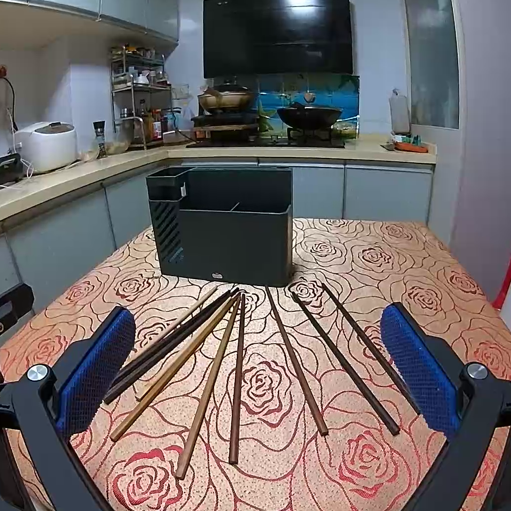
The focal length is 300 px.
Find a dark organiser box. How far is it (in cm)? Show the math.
Position in the image: (224, 224)
Edges: (218, 280), (219, 168)
Span in the image = √((219 - 218)² + (280 - 168)²) = 112 px
Real span ≈ 16.6 cm
Depth = focal length × real span / span in the image = 300 × 16.6 / 112 = 44.5 cm
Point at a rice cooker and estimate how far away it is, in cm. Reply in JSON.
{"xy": [48, 146], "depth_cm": 96.8}
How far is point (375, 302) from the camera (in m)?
0.381
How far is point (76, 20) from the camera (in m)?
0.909
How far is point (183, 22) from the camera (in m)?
1.606
